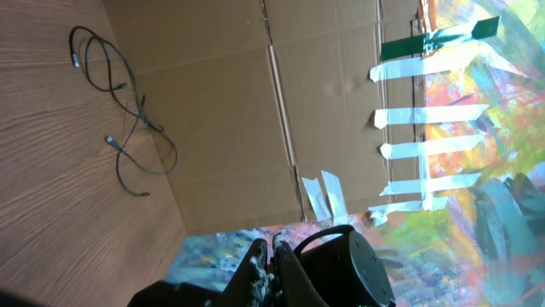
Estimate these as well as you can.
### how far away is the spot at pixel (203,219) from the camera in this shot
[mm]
1014 millimeters

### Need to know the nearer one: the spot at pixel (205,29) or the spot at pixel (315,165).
the spot at pixel (205,29)

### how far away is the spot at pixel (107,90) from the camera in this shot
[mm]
726 millimeters

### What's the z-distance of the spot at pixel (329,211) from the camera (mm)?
983 millimeters

